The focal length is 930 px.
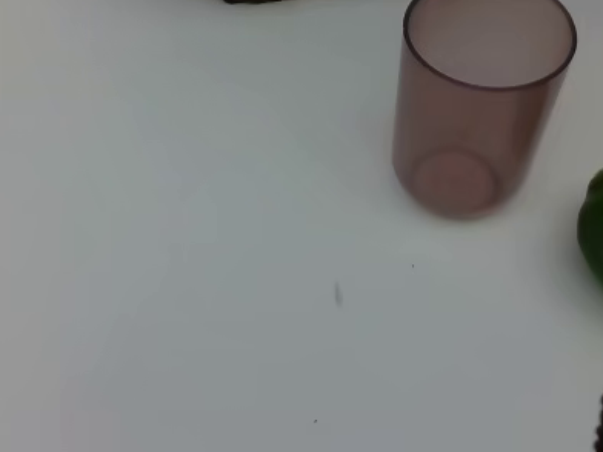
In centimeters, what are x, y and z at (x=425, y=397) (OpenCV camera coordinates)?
(5.0, 7.0, 38.6)

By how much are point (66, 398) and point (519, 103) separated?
215 mm

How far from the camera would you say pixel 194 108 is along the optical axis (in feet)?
1.538

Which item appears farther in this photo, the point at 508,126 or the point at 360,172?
the point at 360,172

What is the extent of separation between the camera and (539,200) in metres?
0.442

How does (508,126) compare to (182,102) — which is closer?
(508,126)

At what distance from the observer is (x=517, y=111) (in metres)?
0.360

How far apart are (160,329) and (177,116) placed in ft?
0.391

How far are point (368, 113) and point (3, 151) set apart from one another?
181 millimetres

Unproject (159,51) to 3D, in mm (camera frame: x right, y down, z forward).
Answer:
(-75, -93, 489)

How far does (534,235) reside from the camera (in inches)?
16.96

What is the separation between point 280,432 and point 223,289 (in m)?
0.070

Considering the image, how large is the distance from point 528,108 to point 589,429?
0.130 m

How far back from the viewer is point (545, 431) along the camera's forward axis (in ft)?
1.247

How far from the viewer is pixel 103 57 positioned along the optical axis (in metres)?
0.485

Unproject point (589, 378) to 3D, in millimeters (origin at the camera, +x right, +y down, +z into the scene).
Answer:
(118, 63, 393)

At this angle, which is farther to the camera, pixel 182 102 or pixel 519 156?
pixel 182 102

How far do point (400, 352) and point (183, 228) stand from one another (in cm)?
11.4

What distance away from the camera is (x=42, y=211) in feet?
1.419

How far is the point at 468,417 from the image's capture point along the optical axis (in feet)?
1.254

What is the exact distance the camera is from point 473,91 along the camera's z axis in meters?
0.351
